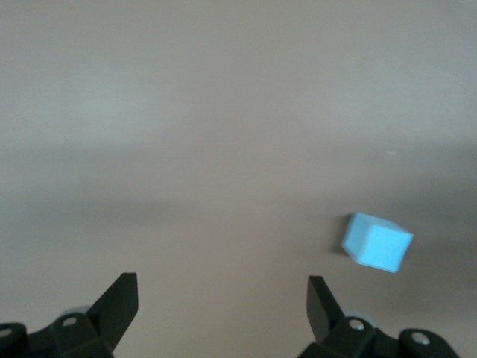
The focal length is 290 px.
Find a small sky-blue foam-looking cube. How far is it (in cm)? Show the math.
Pixel: (375, 242)
Opposite edges: (346, 232), (405, 252)
Span in the image = sqrt((405 - 346)^2 + (252 - 232)^2) = 62 px
Actual span: about 8.6 cm
Depth = focal length * actual span / span in the image = 290 * 8.6 / 62 = 40.2 cm
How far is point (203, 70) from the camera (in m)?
0.421
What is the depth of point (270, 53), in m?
0.415
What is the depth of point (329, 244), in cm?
46.5
